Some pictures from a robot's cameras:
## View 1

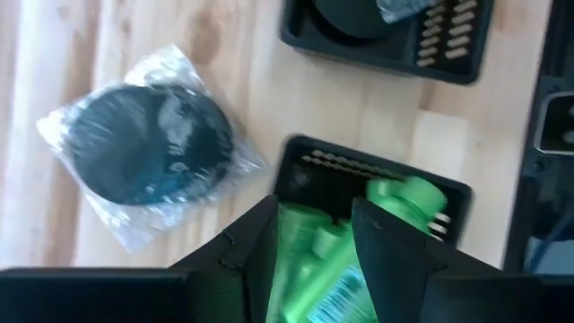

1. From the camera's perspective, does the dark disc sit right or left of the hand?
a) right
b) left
b
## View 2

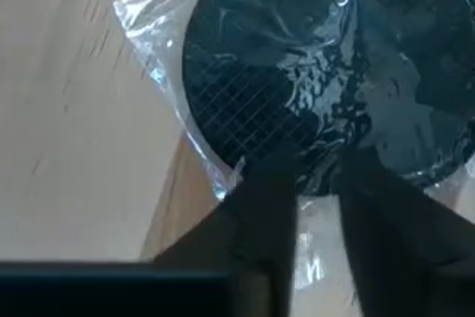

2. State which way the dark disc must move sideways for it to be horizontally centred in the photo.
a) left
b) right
a
